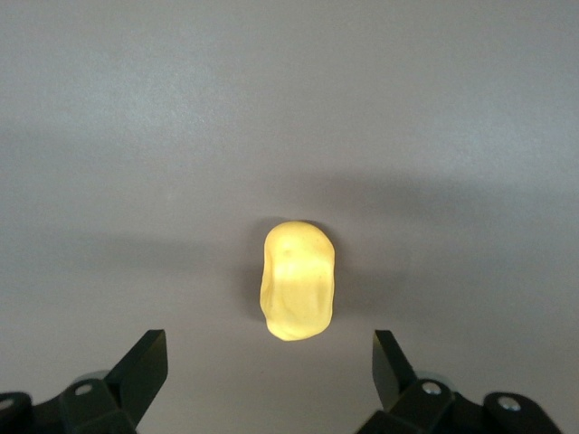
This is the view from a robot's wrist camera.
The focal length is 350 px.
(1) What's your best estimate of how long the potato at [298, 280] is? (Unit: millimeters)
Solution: 85 mm
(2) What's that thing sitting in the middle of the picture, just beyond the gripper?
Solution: A smooth, rounded yellow lump
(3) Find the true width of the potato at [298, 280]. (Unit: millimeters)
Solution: 51 mm
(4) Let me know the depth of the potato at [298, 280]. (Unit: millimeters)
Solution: 236 mm
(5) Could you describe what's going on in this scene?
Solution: A single smooth, oblong yellow lump rests on a plain grey surface, with soft shadows around it. Two black gripper fingers reach in from the bottom corners, one on each side, and neither is touching it.
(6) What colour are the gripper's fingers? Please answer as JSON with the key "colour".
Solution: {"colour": "black"}
